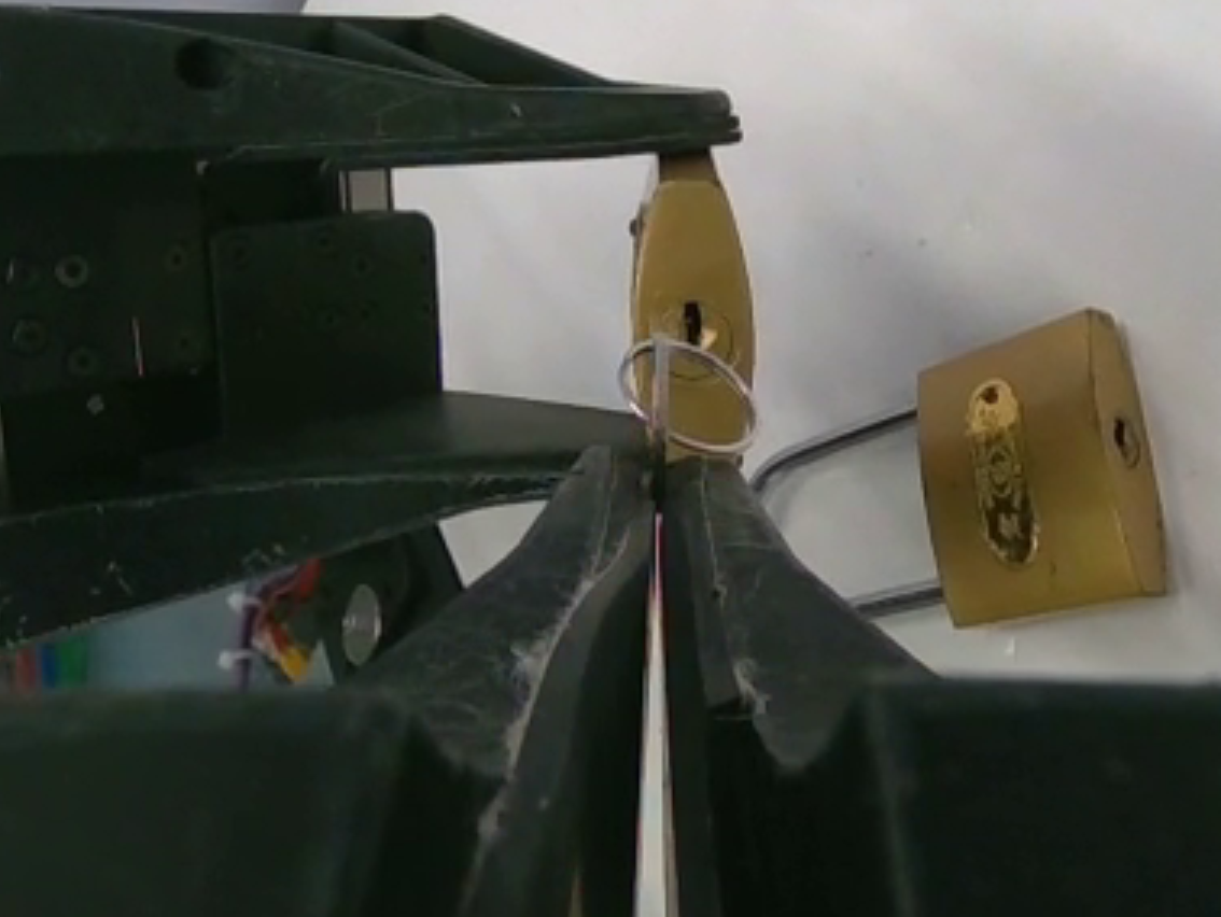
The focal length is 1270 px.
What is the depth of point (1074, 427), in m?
0.242
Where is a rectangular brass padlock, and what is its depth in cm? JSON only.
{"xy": [1035, 463], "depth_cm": 24.8}
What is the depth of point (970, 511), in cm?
25.8
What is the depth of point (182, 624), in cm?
66.0
